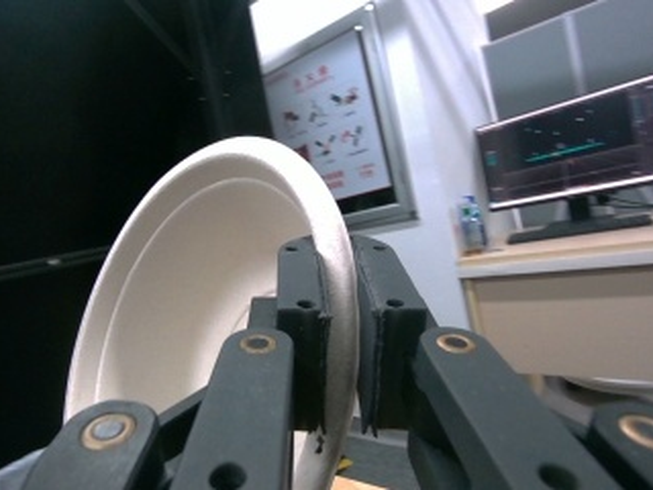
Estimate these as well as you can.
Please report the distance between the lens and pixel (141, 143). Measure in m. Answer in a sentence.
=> The distance between the lens and pixel (141, 143) is 1.6 m.
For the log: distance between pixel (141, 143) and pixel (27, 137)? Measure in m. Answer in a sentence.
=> From pixel (141, 143) to pixel (27, 137) it is 0.4 m.
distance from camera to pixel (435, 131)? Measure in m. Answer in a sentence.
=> Pixel (435, 131) has a depth from the camera of 1.6 m.
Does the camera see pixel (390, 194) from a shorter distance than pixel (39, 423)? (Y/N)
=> N.
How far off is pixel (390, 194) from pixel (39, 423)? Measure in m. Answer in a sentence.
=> Taking depth into account, pixel (39, 423) and pixel (390, 194) are 1.4 m apart.
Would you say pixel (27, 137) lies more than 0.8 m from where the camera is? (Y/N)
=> Y.
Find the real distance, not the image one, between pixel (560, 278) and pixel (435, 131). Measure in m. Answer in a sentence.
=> In the real scene, pixel (560, 278) and pixel (435, 131) are separated by 0.6 m, point to point.
